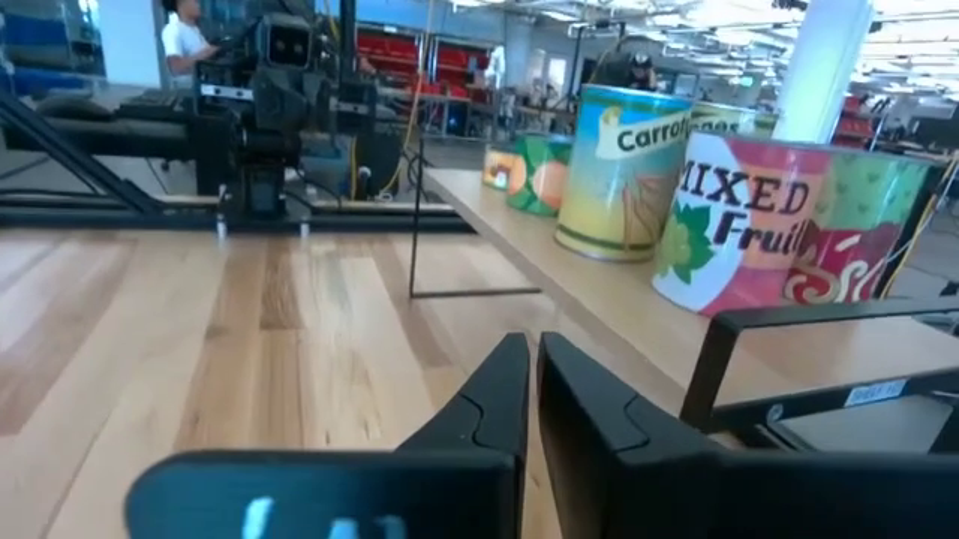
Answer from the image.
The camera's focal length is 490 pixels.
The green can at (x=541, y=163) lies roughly 11.4 inches from the fingertips.
